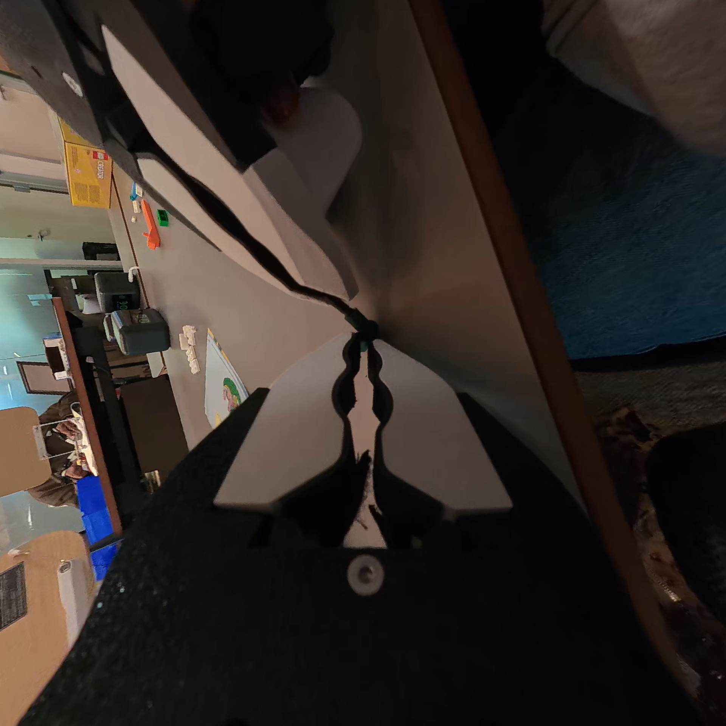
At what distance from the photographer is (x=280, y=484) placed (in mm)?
67

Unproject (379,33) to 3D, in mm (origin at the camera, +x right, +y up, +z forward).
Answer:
(6, 124, 114)

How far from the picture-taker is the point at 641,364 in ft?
0.807

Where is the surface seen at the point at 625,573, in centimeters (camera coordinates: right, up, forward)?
(8.0, -6.4, 9.2)

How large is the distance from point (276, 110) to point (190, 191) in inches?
1.71

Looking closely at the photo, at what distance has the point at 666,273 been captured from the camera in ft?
0.537

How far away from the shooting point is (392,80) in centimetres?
11.4

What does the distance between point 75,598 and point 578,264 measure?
23.42 inches

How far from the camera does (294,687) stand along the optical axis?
0.039m

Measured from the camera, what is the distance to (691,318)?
17.6 cm

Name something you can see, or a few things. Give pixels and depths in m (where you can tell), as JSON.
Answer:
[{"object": "green brick", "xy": [162, 217]}, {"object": "yellow box", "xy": [88, 173], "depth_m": 0.549}]

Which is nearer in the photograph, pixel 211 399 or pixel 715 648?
pixel 715 648

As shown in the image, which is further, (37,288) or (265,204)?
(37,288)

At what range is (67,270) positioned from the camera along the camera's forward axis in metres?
3.569

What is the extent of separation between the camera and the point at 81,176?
554mm

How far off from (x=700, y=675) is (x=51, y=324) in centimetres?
448.0

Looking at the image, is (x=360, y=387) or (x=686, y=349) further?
(x=686, y=349)

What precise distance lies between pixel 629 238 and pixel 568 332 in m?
0.066
